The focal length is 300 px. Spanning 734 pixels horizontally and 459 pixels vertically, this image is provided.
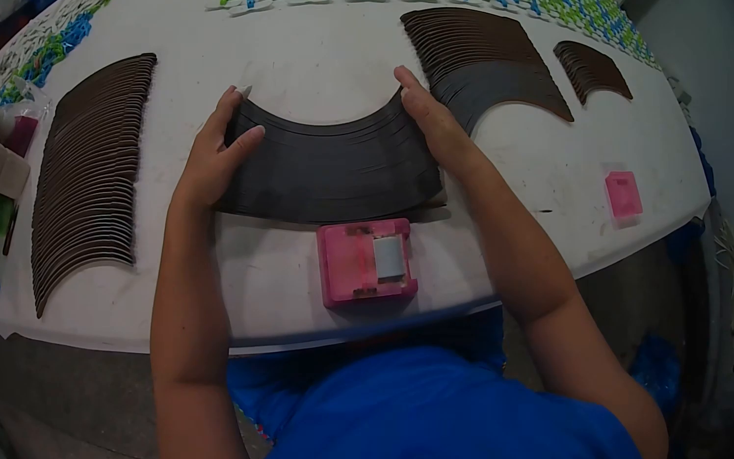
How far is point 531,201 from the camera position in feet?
1.40

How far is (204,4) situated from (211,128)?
39.5cm

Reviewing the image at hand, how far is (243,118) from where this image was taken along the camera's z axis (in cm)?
37.9

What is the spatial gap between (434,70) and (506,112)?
141 mm

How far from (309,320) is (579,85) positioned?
0.70 meters

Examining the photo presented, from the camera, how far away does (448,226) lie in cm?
40.0

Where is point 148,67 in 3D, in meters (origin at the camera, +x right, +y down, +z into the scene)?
(-0.391, -0.291, 0.376)

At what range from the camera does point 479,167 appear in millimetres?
346

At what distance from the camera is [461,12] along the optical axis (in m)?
0.48

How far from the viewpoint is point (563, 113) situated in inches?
18.31

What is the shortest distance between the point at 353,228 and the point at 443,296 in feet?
0.49

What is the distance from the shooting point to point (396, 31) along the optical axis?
0.46m

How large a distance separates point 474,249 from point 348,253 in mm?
180

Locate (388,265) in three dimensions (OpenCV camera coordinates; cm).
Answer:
(2.5, 4.2, 34.8)

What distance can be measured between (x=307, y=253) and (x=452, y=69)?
0.38 meters

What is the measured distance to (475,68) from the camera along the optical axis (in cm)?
44.2

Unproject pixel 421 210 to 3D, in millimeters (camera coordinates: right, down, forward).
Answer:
(71, -24, 391)

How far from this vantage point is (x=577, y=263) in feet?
1.36

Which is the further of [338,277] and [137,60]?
[137,60]
